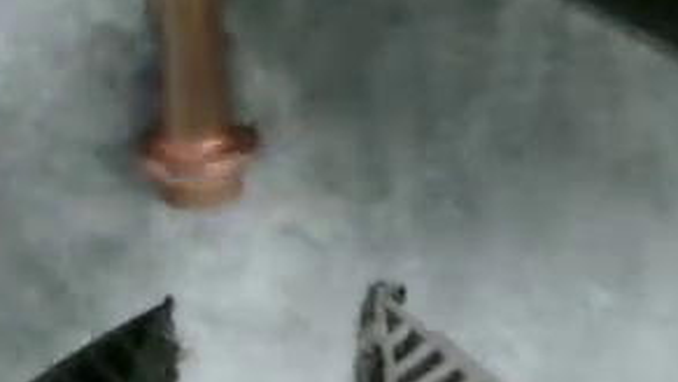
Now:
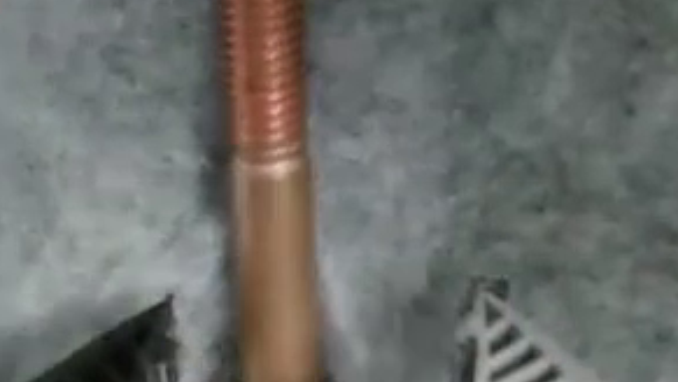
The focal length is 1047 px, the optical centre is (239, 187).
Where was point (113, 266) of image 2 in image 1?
[64, 7]
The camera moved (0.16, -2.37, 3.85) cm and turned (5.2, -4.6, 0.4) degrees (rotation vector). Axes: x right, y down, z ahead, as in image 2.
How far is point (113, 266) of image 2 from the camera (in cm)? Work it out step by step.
In image 1: (64, 7)
Lens distortion: small
Corrected for the turn = (64, 7) rotated by (-5.2, 4.6, -0.4) degrees = (150, 106)
Disparity in y = 106 − 266 = -160 px
Pixels from centre = 106 − 187 = -81 px
Depth = (focal length × move down − pixels from centre × move ahead) ÷ disparity = (1047 × (-2.37) − (-81) × 3.85) ÷ (-160) = (-2481.39 − (-311.85)) ÷ (-160) = -2169.54 ÷ (-160) = 13.6 cm
